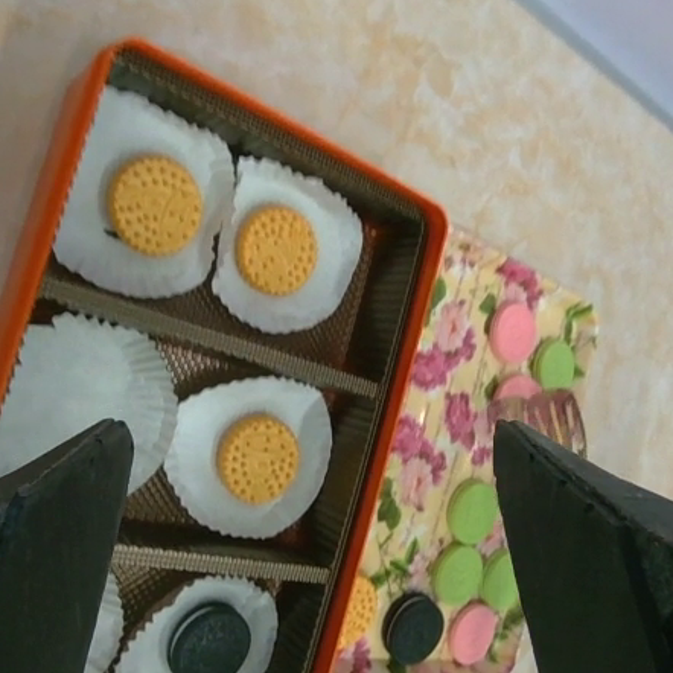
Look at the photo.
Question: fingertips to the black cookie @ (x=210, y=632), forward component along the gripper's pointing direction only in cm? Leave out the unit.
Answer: 3.0

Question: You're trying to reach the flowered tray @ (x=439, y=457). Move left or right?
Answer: right

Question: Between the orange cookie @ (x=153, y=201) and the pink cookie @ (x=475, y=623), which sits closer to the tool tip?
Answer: orange cookie

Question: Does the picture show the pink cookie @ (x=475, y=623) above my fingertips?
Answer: no

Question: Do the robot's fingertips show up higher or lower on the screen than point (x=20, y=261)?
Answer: lower

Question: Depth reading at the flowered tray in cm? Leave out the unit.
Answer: 45.1

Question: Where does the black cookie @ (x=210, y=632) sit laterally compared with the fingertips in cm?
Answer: left: 5.3

